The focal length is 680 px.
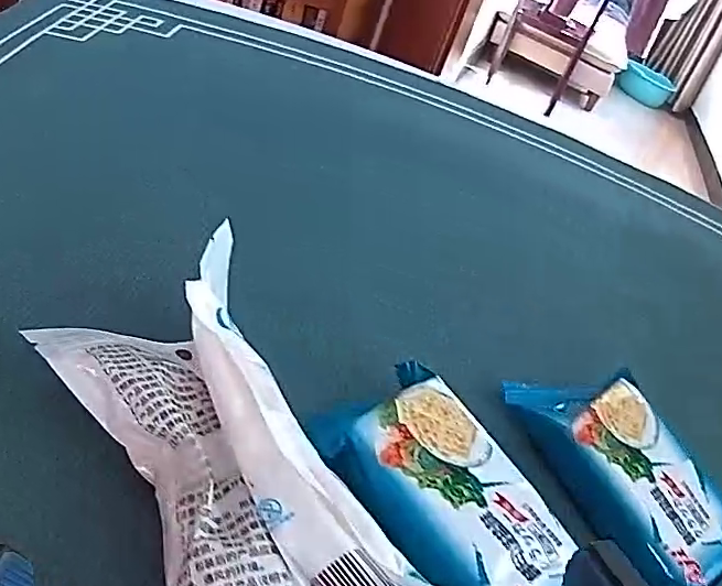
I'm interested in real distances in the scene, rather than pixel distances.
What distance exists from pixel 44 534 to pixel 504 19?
323.9 cm

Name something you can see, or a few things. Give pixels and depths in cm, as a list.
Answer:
- white packet (232, 507): 14.1 cm
- blue packet (452, 518): 17.6 cm

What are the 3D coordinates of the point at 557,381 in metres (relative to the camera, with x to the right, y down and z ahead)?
(0.080, 0.035, 0.265)

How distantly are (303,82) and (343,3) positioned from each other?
0.794 metres

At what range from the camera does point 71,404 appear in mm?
190

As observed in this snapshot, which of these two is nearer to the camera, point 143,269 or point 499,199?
point 143,269

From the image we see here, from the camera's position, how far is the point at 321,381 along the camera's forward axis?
8.98 inches

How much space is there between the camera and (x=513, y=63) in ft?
10.343

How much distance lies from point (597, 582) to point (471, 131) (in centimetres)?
34.2

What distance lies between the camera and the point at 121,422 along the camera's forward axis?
0.522 feet

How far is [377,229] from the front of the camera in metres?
0.301

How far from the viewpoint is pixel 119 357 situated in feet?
0.562

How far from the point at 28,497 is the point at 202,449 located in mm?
58

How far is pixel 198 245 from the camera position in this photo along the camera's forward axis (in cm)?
25.8

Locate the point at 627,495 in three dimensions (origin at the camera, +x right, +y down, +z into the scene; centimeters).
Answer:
(8.9, 6.4, 20.5)

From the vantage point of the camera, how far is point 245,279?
253 millimetres

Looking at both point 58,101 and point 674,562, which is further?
point 58,101

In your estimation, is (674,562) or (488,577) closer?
(488,577)
